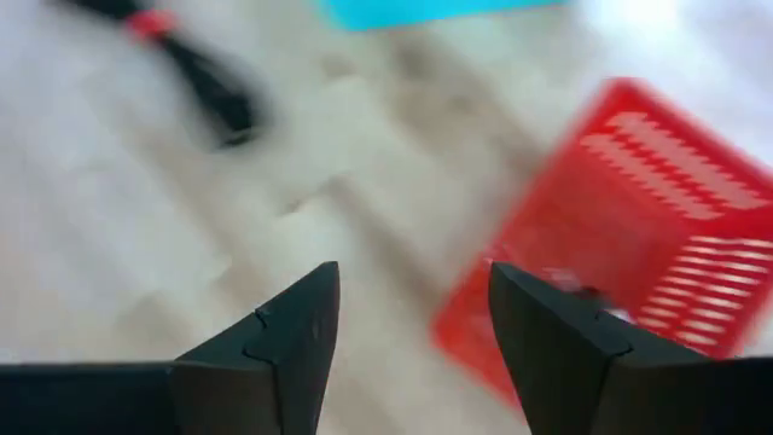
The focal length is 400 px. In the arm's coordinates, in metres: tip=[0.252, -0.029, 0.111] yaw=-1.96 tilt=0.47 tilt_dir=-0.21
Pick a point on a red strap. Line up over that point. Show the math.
Red strap: pixel (151, 22)
Going straight down, the gripper lands at: (421, 268)
Offset right in the image ≈ -0.175 m
Offset up in the image ≈ 0.157 m
Image right, in the arm's axes = (cos(yaw), sin(yaw)) = (cos(-1.96), sin(-1.96)) = (-0.379, -0.925)
Image up, in the arm's axes = (-sin(yaw), cos(yaw)) = (0.925, -0.379)
Move = offset right · image right + offset up · image up = -0.175 · (-0.379, -0.925) + 0.157 · (0.925, -0.379) = (0.212, 0.102) m
Goal = tip + move = (0.252, -0.029) + (0.212, 0.102) = (0.464, 0.073) m
Length of the move = √(0.212² + 0.102²) = 0.235 m
Lined up to begin with (within 0.02 m)? 0.235 ≥ 0.02, so no
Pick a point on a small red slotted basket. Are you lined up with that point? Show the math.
Small red slotted basket: pixel (643, 219)
Going straight down, the gripper lands at: (421, 268)
Offset right in the image ≈ 0.135 m
Offset up in the image ≈ 0.030 m
Image right, in the arm's axes = (cos(yaw), sin(yaw)) = (cos(-1.96), sin(-1.96)) = (-0.379, -0.925)
Image up, in the arm's axes = (-sin(yaw), cos(yaw)) = (0.925, -0.379)
Move = offset right · image right + offset up · image up = 0.135 · (-0.379, -0.925) + 0.030 · (0.925, -0.379) = (-0.023, -0.136) m
Goal = tip + move = (0.252, -0.029) + (-0.023, -0.136) = (0.229, -0.165) m
Length of the move = √((-0.023)² + (-0.136)²) = 0.138 m
Lined up (within 0.02 m)? 0.138 ≥ 0.02, so no
